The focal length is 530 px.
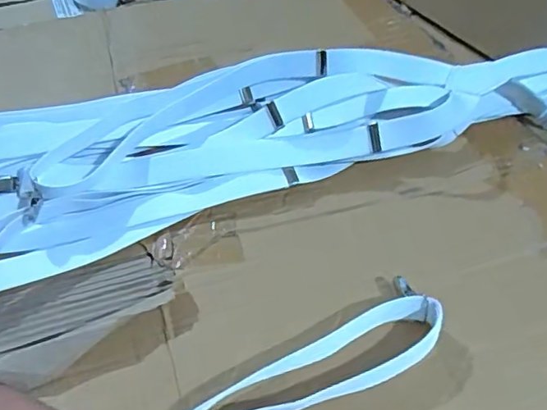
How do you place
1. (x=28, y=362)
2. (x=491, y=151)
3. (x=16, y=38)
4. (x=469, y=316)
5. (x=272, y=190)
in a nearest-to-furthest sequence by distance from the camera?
1. (x=28, y=362)
2. (x=469, y=316)
3. (x=272, y=190)
4. (x=491, y=151)
5. (x=16, y=38)

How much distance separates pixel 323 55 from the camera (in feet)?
1.69

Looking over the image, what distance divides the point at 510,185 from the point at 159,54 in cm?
39.1

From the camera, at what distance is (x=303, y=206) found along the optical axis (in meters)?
0.47

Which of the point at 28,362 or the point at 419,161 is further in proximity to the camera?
the point at 419,161

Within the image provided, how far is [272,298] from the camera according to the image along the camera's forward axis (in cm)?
40.7

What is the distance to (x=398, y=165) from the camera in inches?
19.81

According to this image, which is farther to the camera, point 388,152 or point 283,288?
point 388,152

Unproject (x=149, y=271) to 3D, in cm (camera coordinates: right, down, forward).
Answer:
(-10.0, 5.2, 41.5)

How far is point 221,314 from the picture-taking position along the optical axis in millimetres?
397

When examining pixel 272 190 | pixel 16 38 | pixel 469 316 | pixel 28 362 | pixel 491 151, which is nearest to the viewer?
pixel 28 362

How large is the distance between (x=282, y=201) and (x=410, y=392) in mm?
180

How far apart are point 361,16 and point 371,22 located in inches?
0.62

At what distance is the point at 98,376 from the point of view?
360 millimetres

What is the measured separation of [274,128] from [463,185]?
17.0 cm

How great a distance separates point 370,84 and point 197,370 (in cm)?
29.2

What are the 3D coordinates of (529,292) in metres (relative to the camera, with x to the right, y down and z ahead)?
(0.180, 0.061, 0.415)

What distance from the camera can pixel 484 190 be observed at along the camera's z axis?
0.48m

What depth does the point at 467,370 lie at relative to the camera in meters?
0.38

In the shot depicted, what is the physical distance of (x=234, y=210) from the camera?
456mm

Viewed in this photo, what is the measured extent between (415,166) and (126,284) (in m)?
0.28

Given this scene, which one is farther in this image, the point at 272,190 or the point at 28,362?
the point at 272,190

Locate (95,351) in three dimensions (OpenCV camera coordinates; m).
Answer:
(-0.127, 0.104, 0.368)
